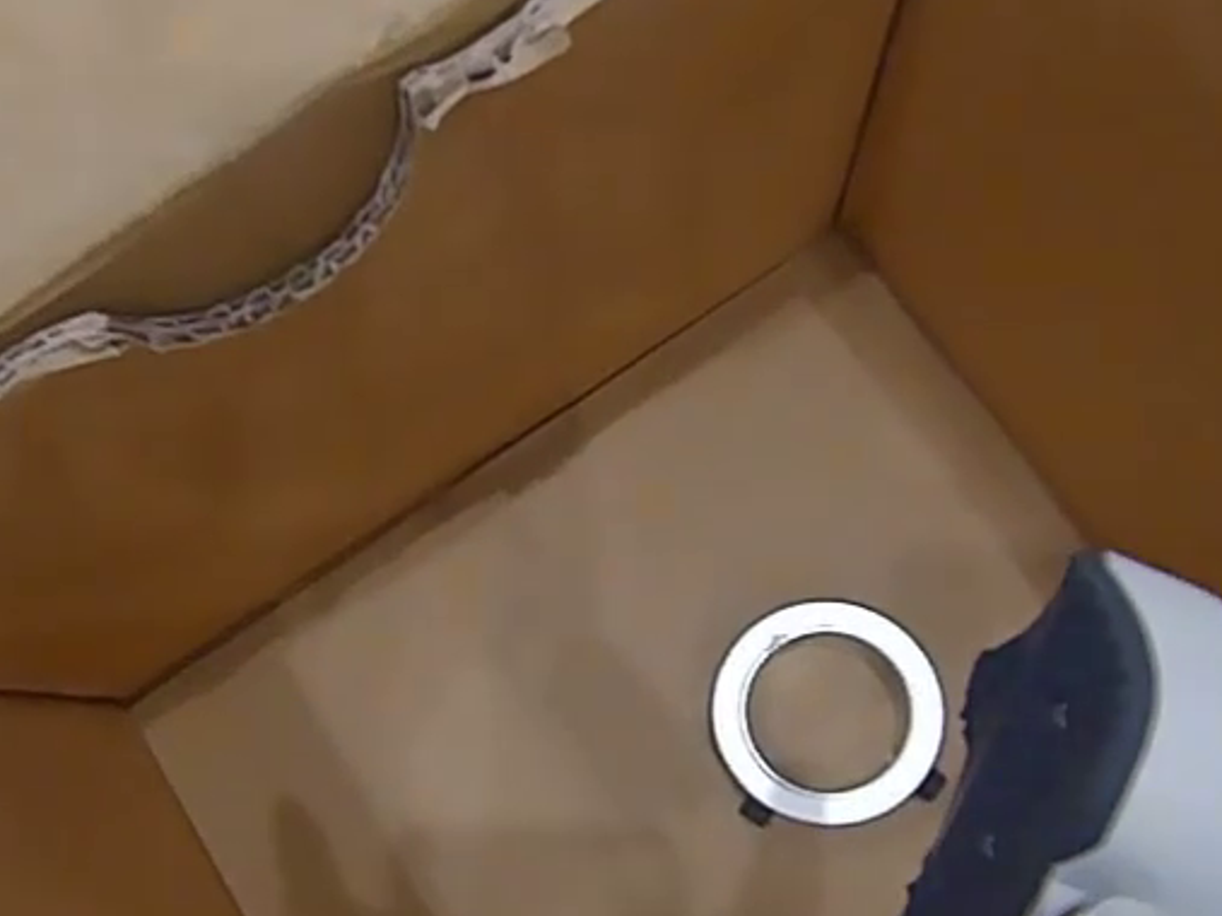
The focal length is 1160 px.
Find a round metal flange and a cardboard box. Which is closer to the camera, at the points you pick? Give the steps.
Round metal flange: pixel (900, 779), depth ≈ 24.9 cm
Cardboard box: pixel (365, 54), depth ≈ 13.9 cm
Depths: 13.9 < 24.9
Closer to the camera: cardboard box
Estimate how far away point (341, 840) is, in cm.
28.3
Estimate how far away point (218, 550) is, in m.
0.24
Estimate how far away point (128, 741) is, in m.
0.29
